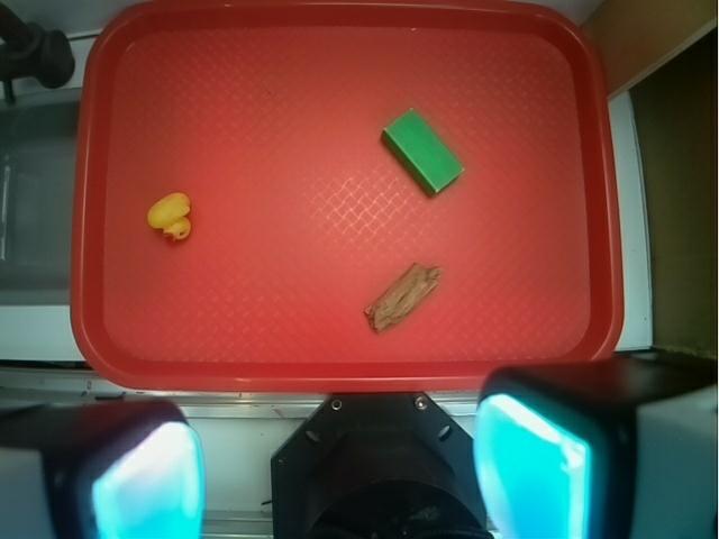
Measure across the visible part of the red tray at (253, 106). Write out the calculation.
Physical size: about 43.3 cm
Opposite edges: (76, 195), (615, 195)
Size in pixels = 615 - 76 = 539 px
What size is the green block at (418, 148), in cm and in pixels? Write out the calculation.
Physical size: about 6.5 cm
Opposite edges: (396, 121), (447, 183)
Size in pixels = sqrt((447 - 396)^2 + (183 - 121)^2) = 80 px
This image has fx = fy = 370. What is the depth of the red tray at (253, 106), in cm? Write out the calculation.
Distance = focal length * physical size / size in pixels = 370 * 43.3 / 539 = 29.7 cm
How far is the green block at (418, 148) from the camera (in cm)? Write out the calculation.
Distance = focal length * physical size / size in pixels = 370 * 6.5 / 80 = 30.1 cm
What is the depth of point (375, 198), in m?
0.301
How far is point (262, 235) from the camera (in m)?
0.297
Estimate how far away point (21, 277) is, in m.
0.301
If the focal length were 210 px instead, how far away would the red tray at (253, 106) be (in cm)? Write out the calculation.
Distance = focal length * physical size / size in pixels = 210 * 43.3 / 539 = 16.9 cm
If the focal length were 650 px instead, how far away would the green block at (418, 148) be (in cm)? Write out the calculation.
Distance = focal length * physical size / size in pixels = 650 * 6.5 / 80 = 52.8 cm
